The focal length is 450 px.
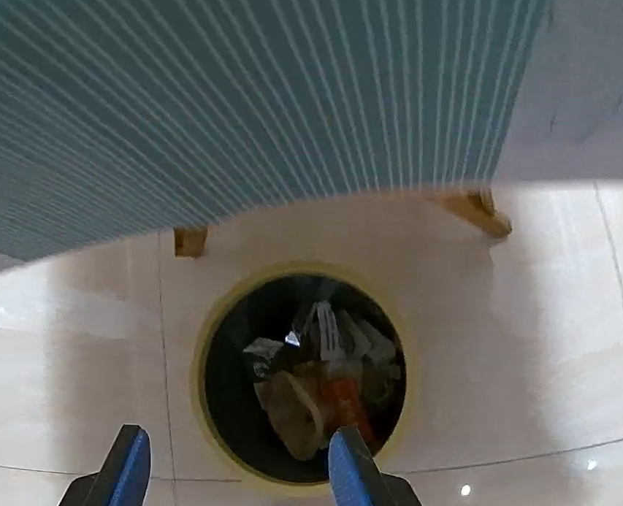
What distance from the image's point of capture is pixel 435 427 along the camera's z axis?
565mm

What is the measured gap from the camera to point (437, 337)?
1.960 feet

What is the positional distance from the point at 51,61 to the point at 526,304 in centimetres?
62.1

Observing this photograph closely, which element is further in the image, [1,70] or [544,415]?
[544,415]

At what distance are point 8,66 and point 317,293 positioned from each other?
47.6cm

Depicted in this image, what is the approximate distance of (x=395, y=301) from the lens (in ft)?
2.053

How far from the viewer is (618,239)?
562mm

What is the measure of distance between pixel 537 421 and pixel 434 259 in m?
0.272

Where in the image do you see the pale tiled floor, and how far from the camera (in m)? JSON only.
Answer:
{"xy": [546, 340], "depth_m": 0.557}

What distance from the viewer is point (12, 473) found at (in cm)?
71.2

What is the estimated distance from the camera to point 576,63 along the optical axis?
9.3cm

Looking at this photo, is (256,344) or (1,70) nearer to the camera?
(1,70)

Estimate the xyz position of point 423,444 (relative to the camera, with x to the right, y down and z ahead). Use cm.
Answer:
(16.1, 25.4, 56.3)

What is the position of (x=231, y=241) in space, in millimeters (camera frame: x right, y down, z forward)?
(-129, -20, 717)

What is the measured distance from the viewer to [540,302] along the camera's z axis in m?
0.573

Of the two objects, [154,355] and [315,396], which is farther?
[154,355]

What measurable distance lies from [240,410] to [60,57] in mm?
479

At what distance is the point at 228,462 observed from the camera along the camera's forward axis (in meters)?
0.406
